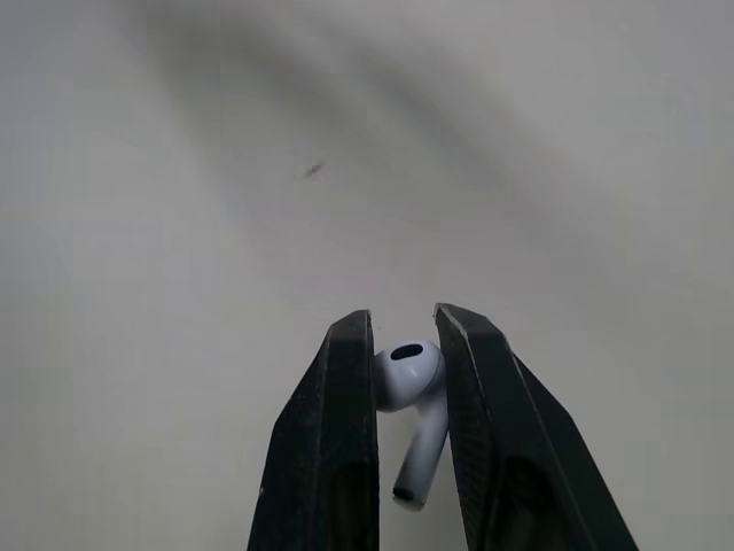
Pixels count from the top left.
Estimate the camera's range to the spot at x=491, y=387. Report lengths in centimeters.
6.8 cm.
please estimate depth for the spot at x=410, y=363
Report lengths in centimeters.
Roughly 8.8 cm.
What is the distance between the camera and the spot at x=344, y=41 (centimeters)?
About 22.0 cm from the camera.
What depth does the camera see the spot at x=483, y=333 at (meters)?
It's roughly 0.079 m from the lens.
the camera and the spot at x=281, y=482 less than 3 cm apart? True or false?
False
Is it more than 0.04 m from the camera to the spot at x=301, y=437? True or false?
True
